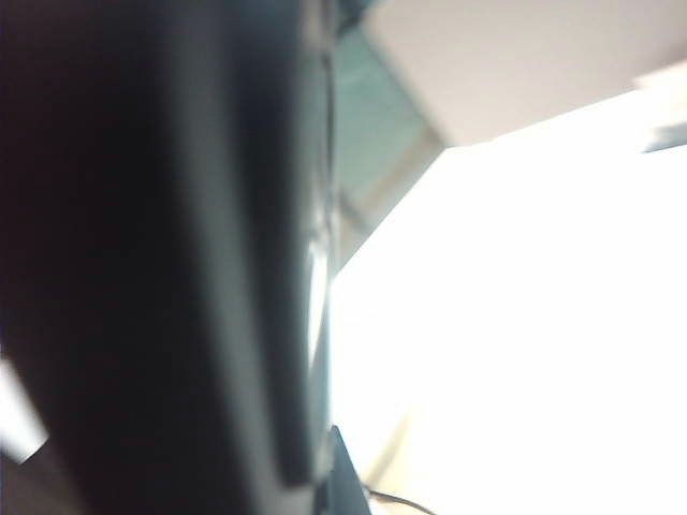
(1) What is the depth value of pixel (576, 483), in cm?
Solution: Approximately 34.5 cm.
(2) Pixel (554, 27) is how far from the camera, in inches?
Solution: Approximately 26.9 in.
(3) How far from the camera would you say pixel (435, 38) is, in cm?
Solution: Approximately 83.9 cm.
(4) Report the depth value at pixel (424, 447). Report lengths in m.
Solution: Approximately 0.475 m.
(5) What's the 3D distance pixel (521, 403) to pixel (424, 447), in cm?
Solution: Approximately 10.5 cm.
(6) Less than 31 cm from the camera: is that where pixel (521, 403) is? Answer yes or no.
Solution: No.
